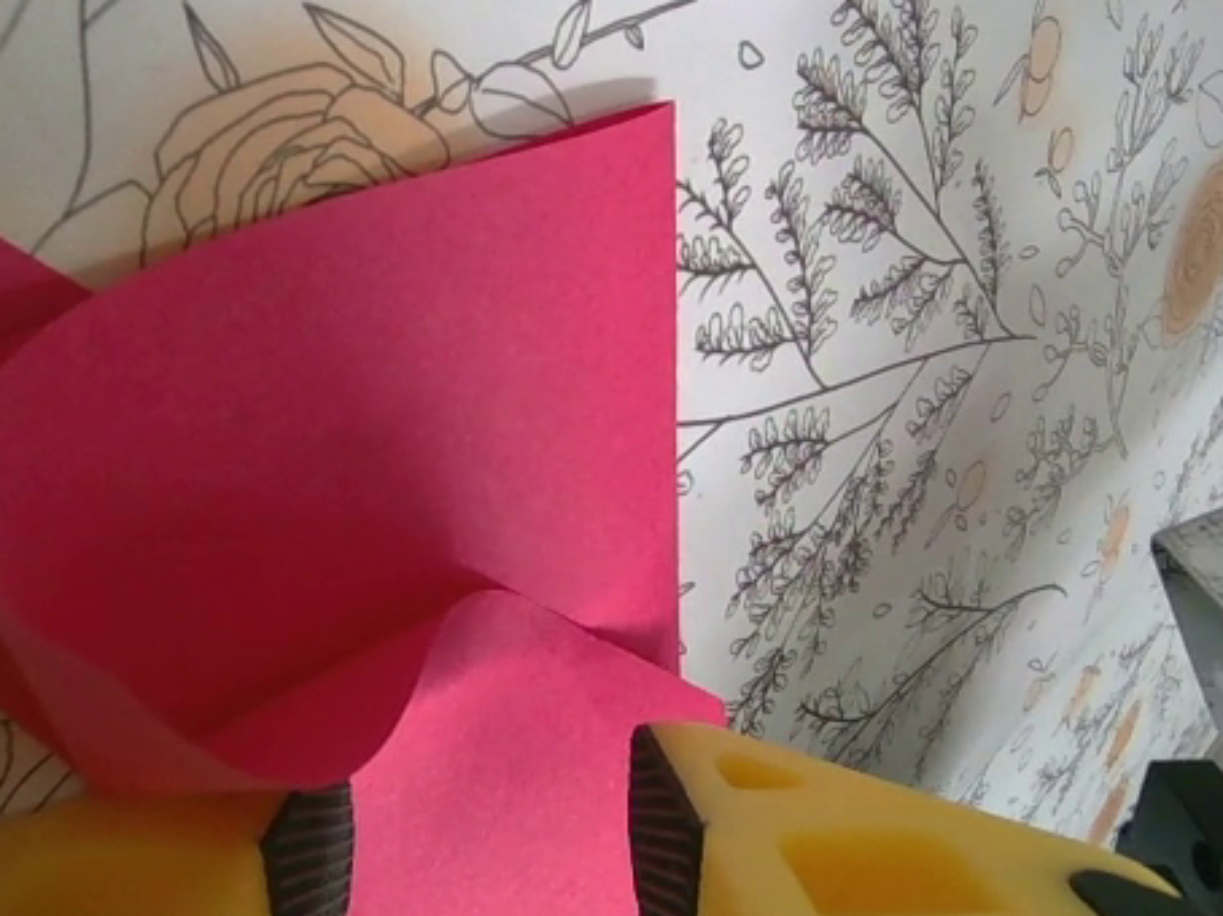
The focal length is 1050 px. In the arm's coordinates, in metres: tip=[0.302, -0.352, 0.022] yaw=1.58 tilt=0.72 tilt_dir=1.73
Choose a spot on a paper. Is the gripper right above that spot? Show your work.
Paper: at (370, 413)
Spot straight below the gripper: (433, 735)
Offset right in the image ≈ -0.006 m
Offset up in the image ≈ 0.034 m
Image right, in the arm's axes = (cos(yaw), sin(yaw)) = (cos(1.58), sin(1.58)) = (-0.009, 1.000)
Image up, in the arm's axes = (-sin(yaw), cos(yaw)) = (-1.000, -0.009)
Move = offset right * image right + offset up * image up = -0.006 * (-0.009, 1.000) + 0.034 * (-1.000, -0.009) = (-0.034, -0.006) m
New position = tip + move = (0.302, -0.352) + (-0.034, -0.006) = (0.268, -0.358) m
Distance to move = sqrt((-0.034)^2 + (-0.006)^2) = 0.035 m
Lined up (within 0.02 m)? 0.035 >= 0.02, so no
